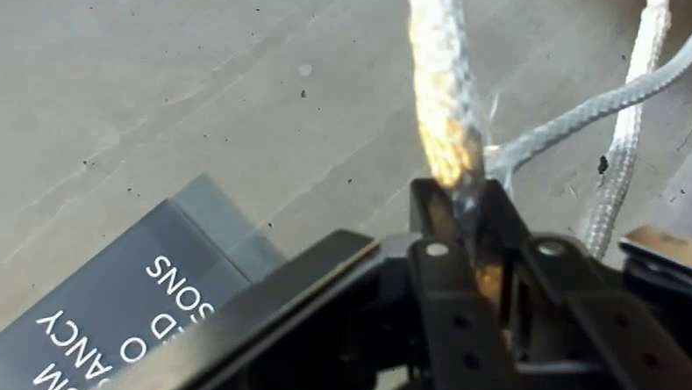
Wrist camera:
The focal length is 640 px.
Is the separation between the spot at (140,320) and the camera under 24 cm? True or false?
false
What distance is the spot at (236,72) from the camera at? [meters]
Roughly 0.576 m.
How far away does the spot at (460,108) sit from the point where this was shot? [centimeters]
Maybe 15.8 cm.
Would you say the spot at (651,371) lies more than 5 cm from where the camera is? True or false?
true
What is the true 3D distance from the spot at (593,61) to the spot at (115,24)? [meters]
Estimated: 0.478 m.
